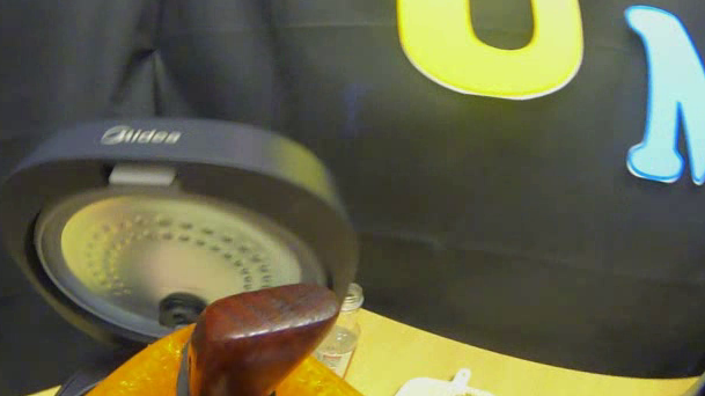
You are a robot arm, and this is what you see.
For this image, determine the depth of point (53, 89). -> roughly 60.8 cm
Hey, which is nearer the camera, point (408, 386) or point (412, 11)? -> point (408, 386)
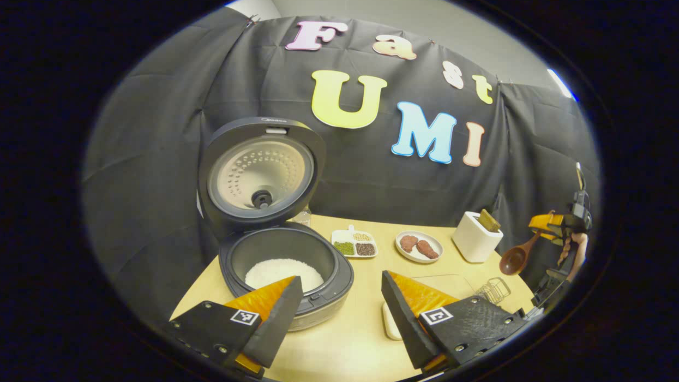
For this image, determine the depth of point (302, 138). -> roughly 27.3 cm
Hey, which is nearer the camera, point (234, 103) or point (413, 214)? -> point (234, 103)
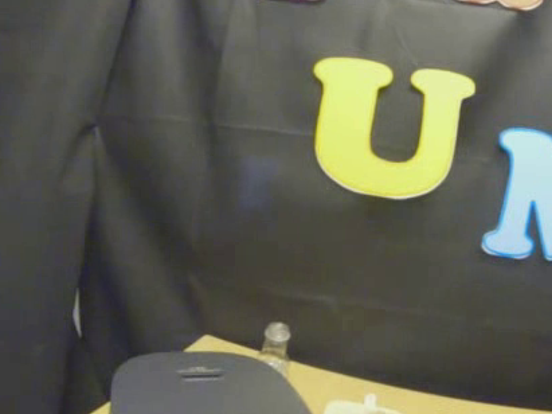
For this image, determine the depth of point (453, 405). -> roughly 83.2 cm
